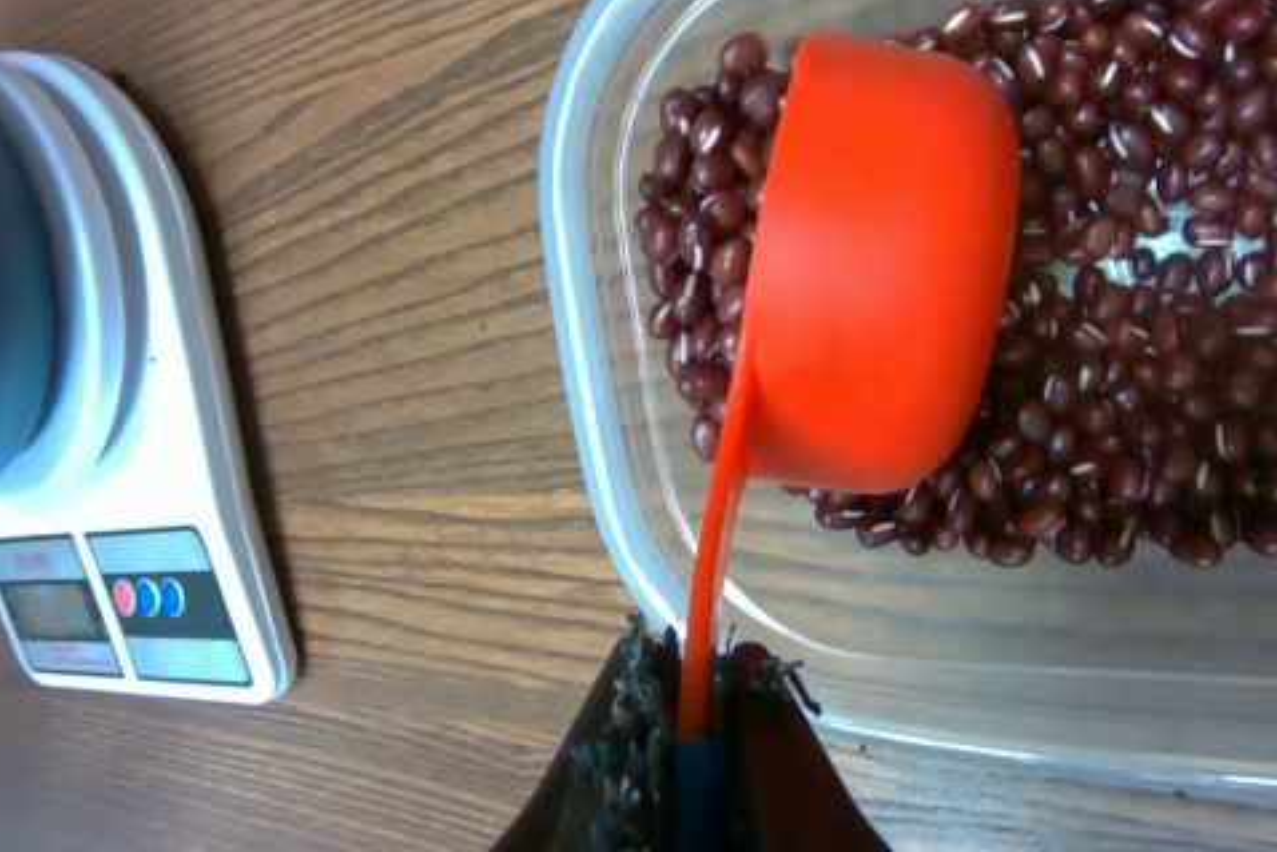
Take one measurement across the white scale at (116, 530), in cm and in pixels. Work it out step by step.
Physical span: about 21.4 cm
Edge pixels: (7, 53), (156, 696)
Span in pixels = sqrt((156 - 7)^2 + (696 - 53)^2) = 660 px
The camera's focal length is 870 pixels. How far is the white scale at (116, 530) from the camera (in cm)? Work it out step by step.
Depth = focal length * physical span / span in pixels = 870 * 21.4 / 660 = 28.2 cm
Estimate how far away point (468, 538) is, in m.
0.243
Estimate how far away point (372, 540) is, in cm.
26.1
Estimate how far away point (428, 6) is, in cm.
22.7
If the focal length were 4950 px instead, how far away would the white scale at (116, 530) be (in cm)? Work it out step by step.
Depth = focal length * physical span / span in pixels = 4950 * 21.4 / 660 = 160.5 cm
